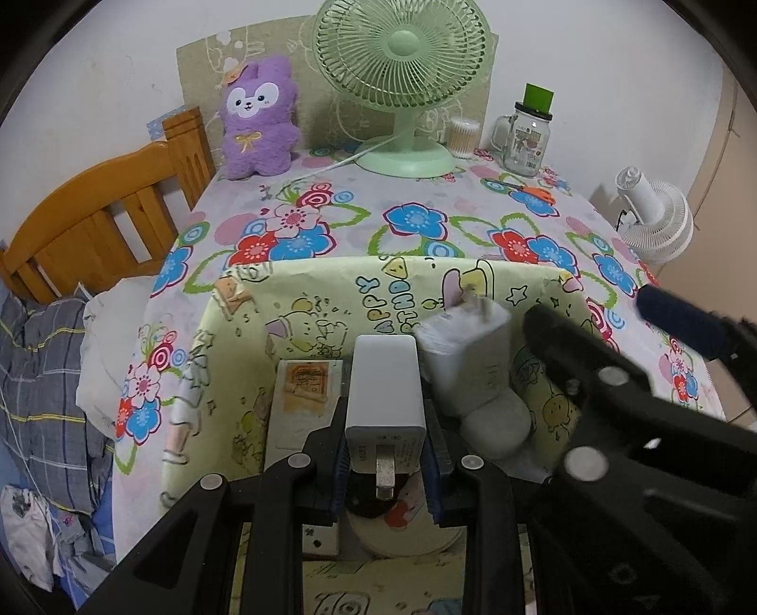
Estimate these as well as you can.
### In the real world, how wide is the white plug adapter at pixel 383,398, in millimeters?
~26 millimeters

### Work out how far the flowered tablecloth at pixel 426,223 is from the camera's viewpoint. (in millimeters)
~326 millimeters

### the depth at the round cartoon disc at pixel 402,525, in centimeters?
~13.4 centimeters

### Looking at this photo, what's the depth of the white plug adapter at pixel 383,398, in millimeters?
~98 millimeters

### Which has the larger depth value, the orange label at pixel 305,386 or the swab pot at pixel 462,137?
The swab pot

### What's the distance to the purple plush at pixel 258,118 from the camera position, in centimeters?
~32.9 centimeters

